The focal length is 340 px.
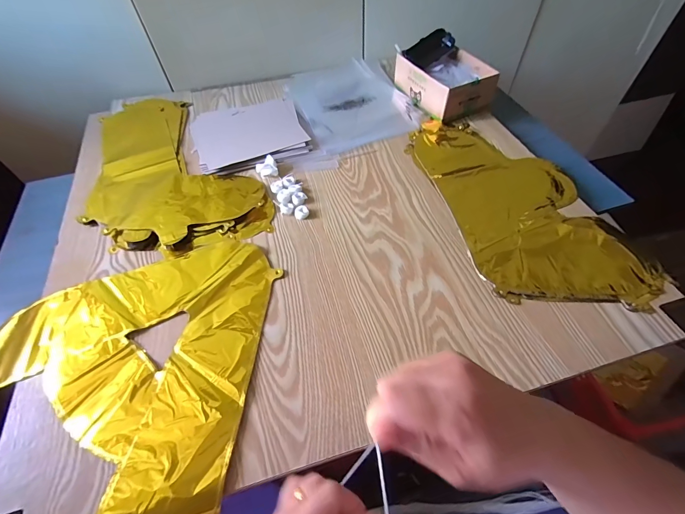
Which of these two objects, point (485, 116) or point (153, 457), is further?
point (485, 116)

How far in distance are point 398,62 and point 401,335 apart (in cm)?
60.5

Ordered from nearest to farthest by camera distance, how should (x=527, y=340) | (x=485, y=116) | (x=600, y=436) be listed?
(x=600, y=436), (x=527, y=340), (x=485, y=116)

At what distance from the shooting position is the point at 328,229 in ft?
1.71

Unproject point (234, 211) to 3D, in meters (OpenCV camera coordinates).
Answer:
(-0.174, -0.073, 0.542)

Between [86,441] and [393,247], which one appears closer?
[86,441]

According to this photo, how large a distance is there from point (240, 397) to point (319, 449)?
0.10 metres

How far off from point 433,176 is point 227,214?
0.35 m

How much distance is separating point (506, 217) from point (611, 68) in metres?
1.36

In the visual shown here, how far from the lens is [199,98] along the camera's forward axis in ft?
2.56

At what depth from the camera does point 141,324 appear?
42.9 cm

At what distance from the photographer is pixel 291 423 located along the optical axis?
0.35m

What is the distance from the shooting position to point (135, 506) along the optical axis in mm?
308

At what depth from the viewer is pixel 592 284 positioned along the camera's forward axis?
1.427 feet

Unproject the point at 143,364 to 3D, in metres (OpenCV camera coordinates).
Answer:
(-0.235, 0.127, 0.398)

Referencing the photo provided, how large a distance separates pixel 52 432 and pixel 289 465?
26.3 centimetres

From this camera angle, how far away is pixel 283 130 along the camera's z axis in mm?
664

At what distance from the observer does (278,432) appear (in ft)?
1.14

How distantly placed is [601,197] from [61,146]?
4.324ft

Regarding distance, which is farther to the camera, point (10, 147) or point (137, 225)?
point (10, 147)

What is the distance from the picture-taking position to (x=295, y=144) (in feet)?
2.09

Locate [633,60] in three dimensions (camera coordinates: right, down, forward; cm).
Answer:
(109.3, -73.9, 126.5)

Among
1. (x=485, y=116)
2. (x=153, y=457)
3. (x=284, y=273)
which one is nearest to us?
(x=153, y=457)
